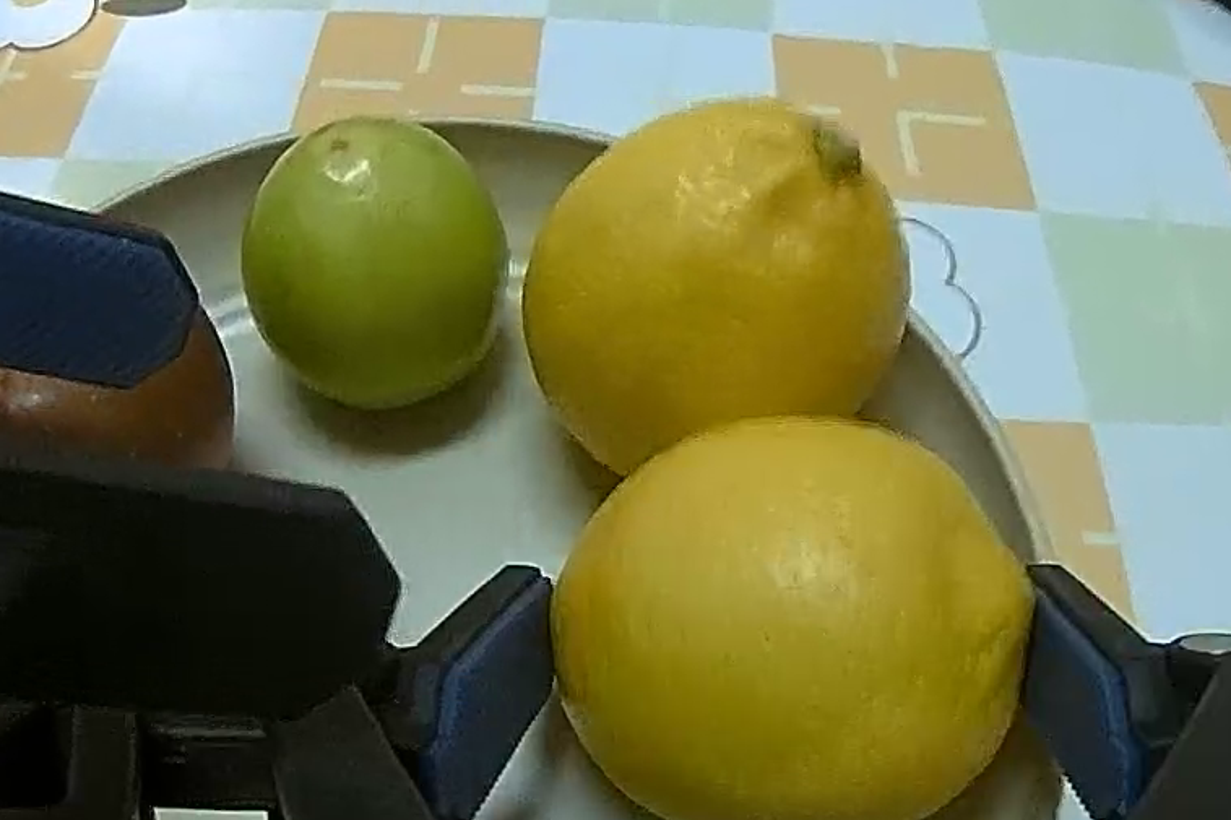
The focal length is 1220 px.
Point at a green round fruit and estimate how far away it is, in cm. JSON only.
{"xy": [372, 260], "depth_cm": 17.4}
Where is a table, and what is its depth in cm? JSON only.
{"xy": [1192, 276], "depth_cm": 24.7}
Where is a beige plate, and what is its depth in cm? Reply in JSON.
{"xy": [932, 405], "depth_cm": 18.7}
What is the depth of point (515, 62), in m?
0.268
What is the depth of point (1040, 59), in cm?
28.9
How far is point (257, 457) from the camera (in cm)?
18.8
